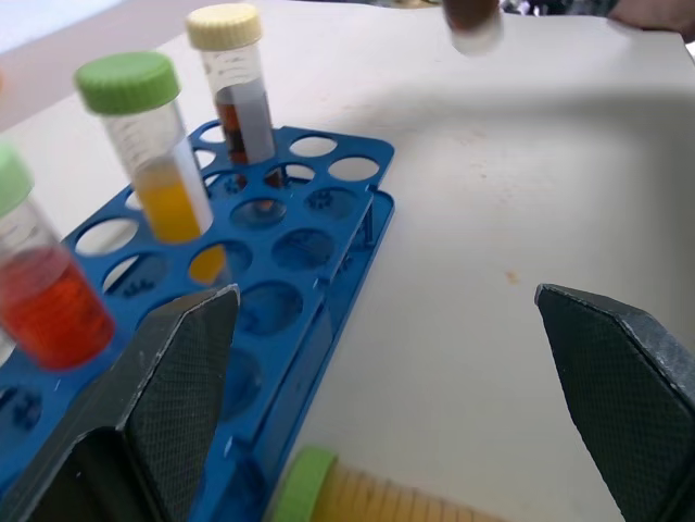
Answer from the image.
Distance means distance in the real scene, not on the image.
For the log: distance between the spot at pixel column 589, row 346 and the spot at pixel column 164, row 360?
It comes to 0.075 metres.
Work out whether the spot at pixel column 395, row 188 or the spot at pixel column 250, row 126 is the more distant one.
Probably the spot at pixel column 395, row 188.
Not the pixel distance, the real one: how far is the spot at pixel column 395, row 188 from the spot at pixel column 10, row 372?
About 0.223 metres, straight-line.
The spot at pixel column 589, row 346 and the spot at pixel column 578, row 144: which of them is farther from the lens?
That's the spot at pixel column 578, row 144.
I'd like the distance from the camera to the spot at pixel column 428, row 489.
It's roughly 0.154 metres from the lens.
how far apart the spot at pixel column 250, row 126 and the spot at pixel column 578, row 144
It's about 0.235 metres.
The spot at pixel column 10, row 372 — depth?
About 0.154 metres.
